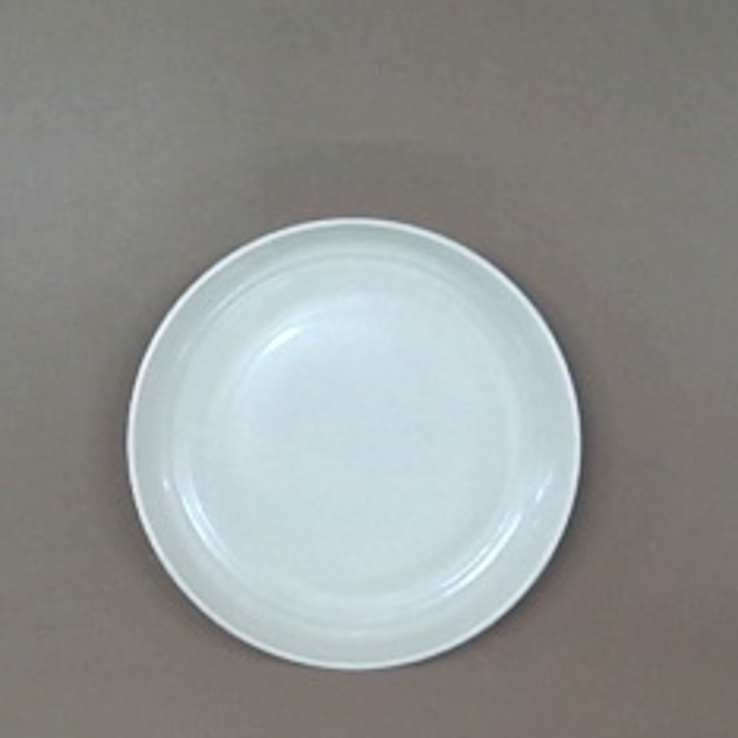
The estimated width of the beige plate is 20.0 cm.
The distance between the lens and the beige plate is 55.3 cm.
